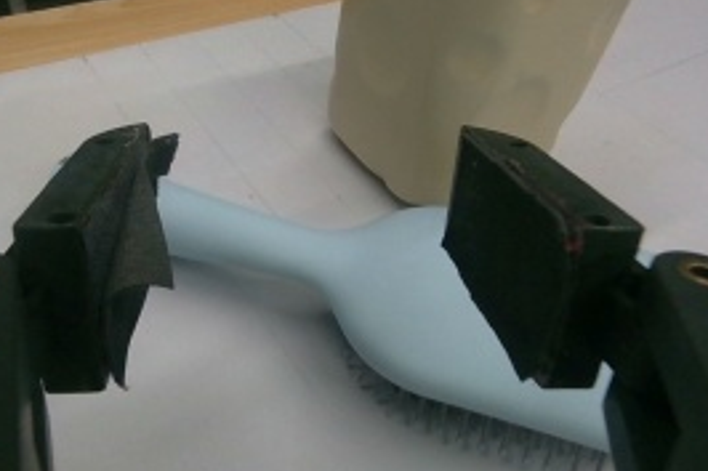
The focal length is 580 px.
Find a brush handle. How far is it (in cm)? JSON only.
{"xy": [216, 232], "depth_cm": 19.1}
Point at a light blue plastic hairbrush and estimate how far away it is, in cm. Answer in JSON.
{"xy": [379, 267], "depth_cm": 17.4}
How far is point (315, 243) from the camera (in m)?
0.18
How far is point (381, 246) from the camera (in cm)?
18.1
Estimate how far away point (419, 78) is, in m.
0.20
